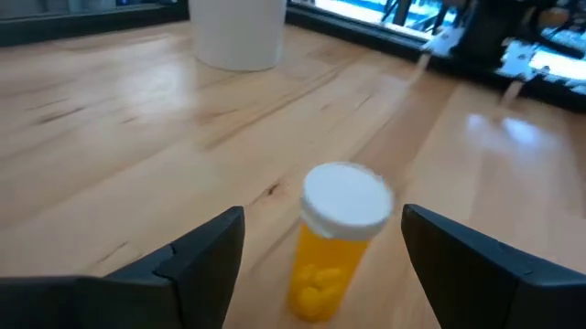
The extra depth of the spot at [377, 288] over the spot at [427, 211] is 1.2 inches.
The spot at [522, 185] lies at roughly 8.0 inches from the camera.
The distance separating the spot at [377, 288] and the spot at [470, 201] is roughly 3.8 inches.
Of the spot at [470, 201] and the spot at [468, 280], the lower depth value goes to the spot at [468, 280].
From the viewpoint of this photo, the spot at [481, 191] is 7.6 inches away.
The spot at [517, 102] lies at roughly 13.1 inches from the camera.
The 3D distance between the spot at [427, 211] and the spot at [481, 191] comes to 4.8 inches.
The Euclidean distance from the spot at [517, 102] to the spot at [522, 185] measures 7.2 inches.
